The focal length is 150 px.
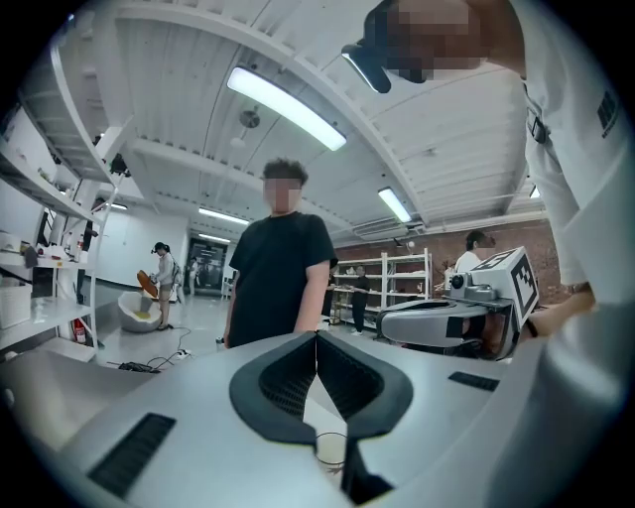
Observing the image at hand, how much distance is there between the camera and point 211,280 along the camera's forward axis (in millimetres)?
4459

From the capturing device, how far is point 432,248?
10.185 feet

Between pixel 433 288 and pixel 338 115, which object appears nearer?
pixel 338 115

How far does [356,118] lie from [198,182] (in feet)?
9.867

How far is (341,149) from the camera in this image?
5.802 ft

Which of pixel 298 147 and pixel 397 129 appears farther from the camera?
pixel 298 147

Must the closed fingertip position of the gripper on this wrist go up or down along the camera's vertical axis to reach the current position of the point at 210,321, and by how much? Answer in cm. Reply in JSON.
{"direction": "down", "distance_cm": 141.2}

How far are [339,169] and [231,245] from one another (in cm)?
435.6

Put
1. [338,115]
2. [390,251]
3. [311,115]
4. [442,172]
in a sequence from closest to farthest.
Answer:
[311,115]
[338,115]
[442,172]
[390,251]

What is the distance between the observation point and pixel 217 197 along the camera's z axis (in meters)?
2.602

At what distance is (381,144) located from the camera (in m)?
1.382

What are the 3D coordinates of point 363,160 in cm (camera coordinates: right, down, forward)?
(67.5, -136.5, 191.2)

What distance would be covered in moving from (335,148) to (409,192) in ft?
5.034

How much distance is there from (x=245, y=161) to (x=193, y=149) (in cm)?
84.5

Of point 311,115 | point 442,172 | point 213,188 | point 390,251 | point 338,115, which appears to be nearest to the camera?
point 311,115

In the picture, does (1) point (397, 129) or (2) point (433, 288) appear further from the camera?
(2) point (433, 288)

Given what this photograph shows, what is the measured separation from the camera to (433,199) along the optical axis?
2457 mm

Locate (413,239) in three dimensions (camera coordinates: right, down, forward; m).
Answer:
(2.477, -0.392, 3.479)

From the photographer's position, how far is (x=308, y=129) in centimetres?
115.9

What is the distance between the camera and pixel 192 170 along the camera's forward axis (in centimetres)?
203.4

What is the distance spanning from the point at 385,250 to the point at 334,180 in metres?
2.526

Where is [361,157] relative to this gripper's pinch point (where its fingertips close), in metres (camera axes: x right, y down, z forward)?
(0.625, -1.433, 1.754)

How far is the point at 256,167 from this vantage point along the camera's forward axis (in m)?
2.157

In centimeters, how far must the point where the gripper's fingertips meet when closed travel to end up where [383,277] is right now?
363.3

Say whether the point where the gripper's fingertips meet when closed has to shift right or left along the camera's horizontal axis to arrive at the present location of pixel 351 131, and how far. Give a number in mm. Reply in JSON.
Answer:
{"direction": "right", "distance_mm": 407}

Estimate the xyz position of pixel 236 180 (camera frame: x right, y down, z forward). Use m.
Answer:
(-1.309, -1.226, 2.151)

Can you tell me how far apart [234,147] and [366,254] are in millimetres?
4037
